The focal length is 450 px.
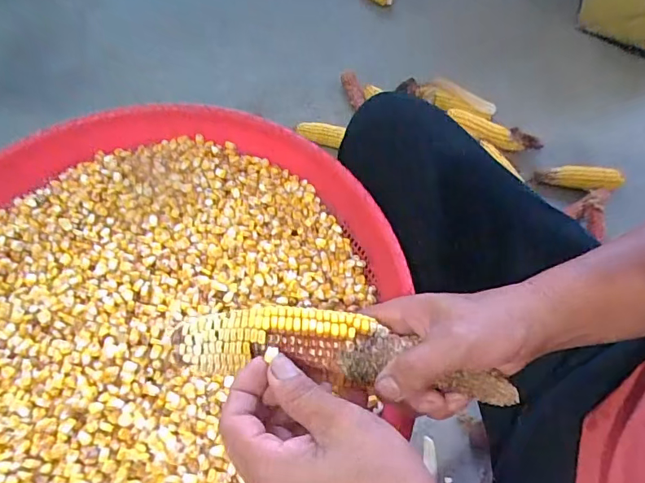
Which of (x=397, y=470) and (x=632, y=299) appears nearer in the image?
(x=397, y=470)

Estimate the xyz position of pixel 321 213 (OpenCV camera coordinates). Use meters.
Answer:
(-0.001, -0.028, 0.455)

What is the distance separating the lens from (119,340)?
387 millimetres

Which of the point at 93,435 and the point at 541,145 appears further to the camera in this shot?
the point at 541,145

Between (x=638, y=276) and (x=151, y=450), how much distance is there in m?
0.363

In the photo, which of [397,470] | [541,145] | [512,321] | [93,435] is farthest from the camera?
[541,145]

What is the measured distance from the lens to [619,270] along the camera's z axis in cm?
29.1

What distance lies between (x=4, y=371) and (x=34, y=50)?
1317 millimetres

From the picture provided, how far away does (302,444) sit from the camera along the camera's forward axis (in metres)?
0.233

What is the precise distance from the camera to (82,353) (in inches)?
15.14

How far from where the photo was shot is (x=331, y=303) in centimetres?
40.8

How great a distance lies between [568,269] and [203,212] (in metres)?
0.323

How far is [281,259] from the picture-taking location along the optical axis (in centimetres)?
42.6

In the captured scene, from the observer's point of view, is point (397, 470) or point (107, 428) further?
point (107, 428)

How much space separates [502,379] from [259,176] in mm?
304

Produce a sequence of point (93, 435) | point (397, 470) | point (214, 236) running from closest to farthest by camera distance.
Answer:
point (397, 470)
point (93, 435)
point (214, 236)

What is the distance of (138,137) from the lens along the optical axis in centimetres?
48.6

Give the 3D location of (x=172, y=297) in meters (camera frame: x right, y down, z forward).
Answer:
(-0.136, 0.051, 0.412)

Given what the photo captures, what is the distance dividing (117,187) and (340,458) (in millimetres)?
368

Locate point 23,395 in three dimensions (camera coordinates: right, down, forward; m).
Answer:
(-0.241, 0.124, 0.366)

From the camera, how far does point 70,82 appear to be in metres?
1.451

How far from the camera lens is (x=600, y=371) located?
34.5cm

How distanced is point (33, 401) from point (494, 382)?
1.152ft
